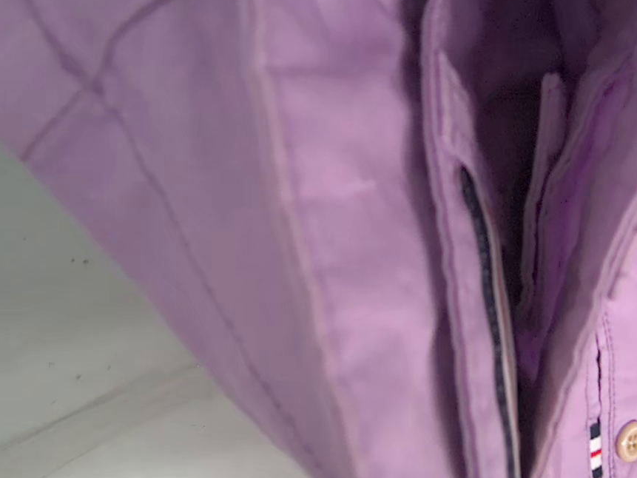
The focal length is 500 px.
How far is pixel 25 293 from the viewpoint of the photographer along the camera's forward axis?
265 millimetres

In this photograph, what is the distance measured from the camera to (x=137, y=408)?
0.896ft

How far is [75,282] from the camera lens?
0.272m

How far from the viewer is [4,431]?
0.255 metres

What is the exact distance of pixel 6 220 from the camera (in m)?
0.266

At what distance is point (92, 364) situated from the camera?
0.270 metres

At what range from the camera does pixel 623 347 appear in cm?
14.8
